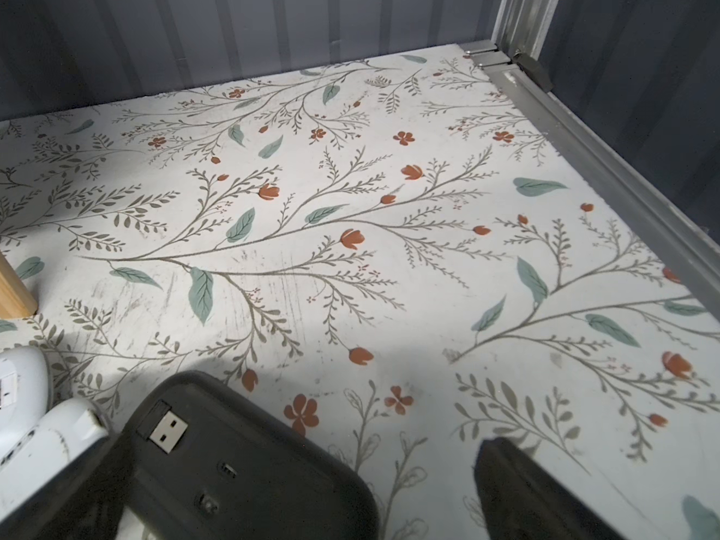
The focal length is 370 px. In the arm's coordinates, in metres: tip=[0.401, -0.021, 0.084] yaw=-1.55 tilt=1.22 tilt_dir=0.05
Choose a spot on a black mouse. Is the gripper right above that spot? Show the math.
Black mouse: at (252, 493)
Going straight down, the gripper lands at: (319, 499)
Error right in the image ≈ -0.024 m
Error up in the image ≈ 0.002 m
Image right, in the arm's axes = (cos(yaw), sin(yaw)) = (cos(-1.55), sin(-1.55)) = (0.021, -1.000)
Image up, in the arm's axes = (-sin(yaw), cos(yaw)) = (1.000, 0.021)
Move = error right × image right + error up × image up = -0.024 × (0.021, -1.000) + 0.002 × (1.000, 0.021) = (0.001, 0.024) m
New position = tip + move = (0.401, -0.021) + (0.001, 0.024) = (0.402, 0.003) m
Distance to move = √(0.001² + 0.024²) = 0.024 m
Lined up (within 0.02 m)? 0.024 ≥ 0.02, so no
